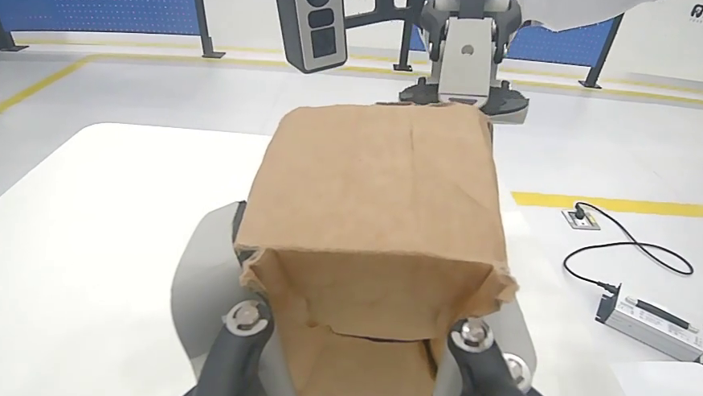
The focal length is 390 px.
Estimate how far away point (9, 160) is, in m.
1.547
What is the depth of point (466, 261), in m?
0.094
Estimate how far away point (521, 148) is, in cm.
202.7
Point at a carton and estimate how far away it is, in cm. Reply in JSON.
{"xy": [377, 195], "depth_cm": 10.7}
